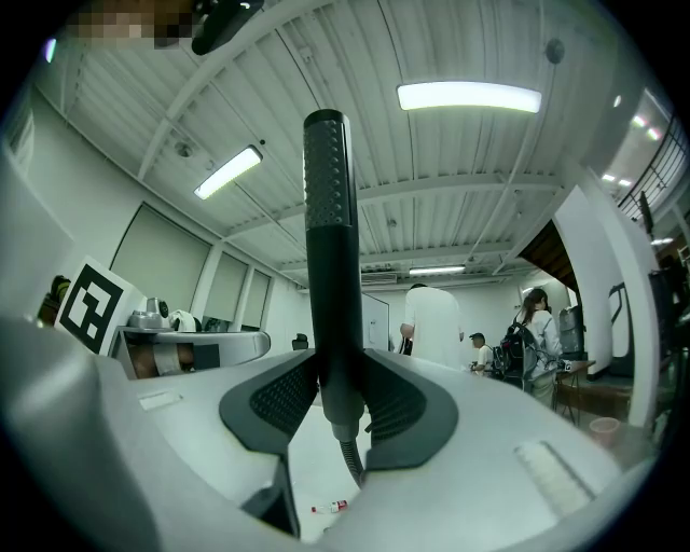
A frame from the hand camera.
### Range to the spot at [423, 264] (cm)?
about 359.9 cm

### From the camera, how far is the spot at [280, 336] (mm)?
about 4160 mm

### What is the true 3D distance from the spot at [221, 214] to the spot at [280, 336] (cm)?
about 336.3 cm

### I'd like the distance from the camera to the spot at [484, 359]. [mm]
about 1897 mm

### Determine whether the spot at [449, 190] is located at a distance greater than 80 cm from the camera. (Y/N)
Y

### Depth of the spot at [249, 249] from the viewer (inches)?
about 131.6 in

